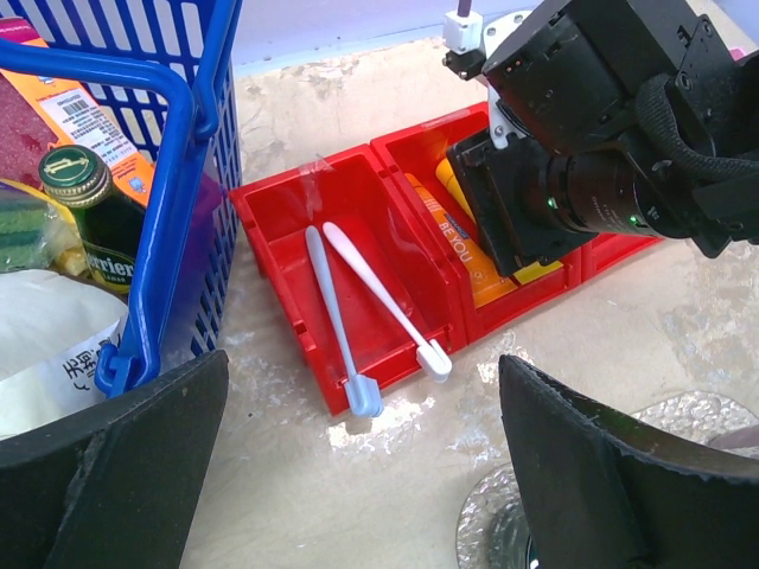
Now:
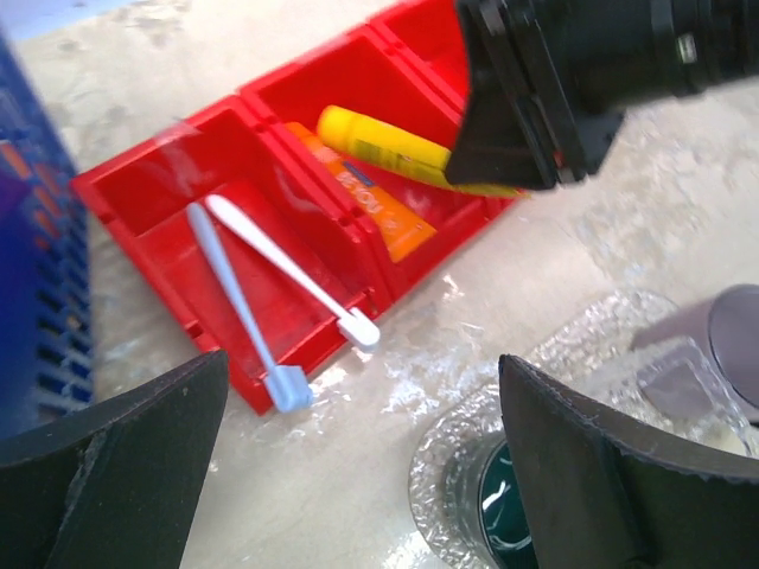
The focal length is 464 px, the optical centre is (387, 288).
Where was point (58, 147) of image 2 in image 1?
[237, 166]
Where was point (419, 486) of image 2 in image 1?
[467, 526]
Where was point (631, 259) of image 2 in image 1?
[717, 363]
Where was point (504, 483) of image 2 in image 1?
hidden
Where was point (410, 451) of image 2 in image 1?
[466, 491]
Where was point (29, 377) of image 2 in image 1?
[188, 338]
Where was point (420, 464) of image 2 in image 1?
[472, 505]
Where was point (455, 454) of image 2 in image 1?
[508, 506]
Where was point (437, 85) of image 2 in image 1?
hidden
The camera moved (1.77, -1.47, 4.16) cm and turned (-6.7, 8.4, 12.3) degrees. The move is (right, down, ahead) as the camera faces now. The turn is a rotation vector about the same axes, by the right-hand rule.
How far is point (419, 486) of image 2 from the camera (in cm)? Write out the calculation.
Same point in image 1: (467, 526)
Lens distortion: small
With the camera's turn undone = (467, 526) rotated by (6.7, -8.4, -12.3) degrees = (436, 444)
Disparity in y = 444 − 486 = -42 px
Pixels from centre = 444 − 288 = 156 px
Depth = (focal length × move down − pixels from centre × move ahead) / disparity = (464 × (-1.47) − 156 × 4.16) / (-42) = (-682.08 − 648.96) / (-42) = -1331.04 / (-42) = 31.7 cm
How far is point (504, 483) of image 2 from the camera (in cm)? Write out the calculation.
Same point in image 1: hidden, so can't triangulate
Depth by eye ≈ 25.3 cm
